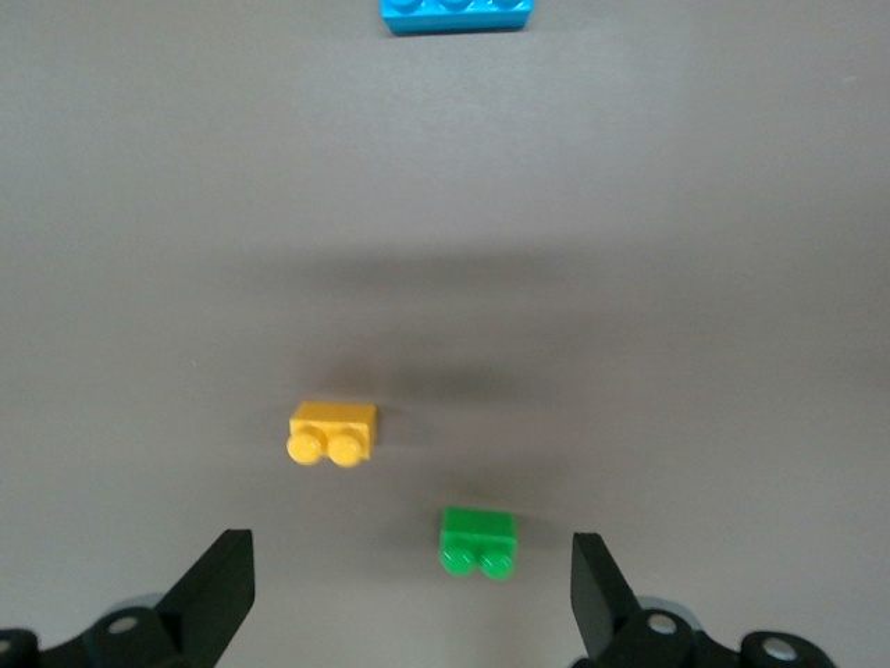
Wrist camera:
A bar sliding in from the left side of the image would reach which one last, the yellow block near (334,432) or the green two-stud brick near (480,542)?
the green two-stud brick

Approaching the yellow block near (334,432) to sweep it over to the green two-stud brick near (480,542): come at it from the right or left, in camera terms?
left

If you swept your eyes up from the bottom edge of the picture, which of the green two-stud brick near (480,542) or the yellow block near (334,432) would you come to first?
the green two-stud brick

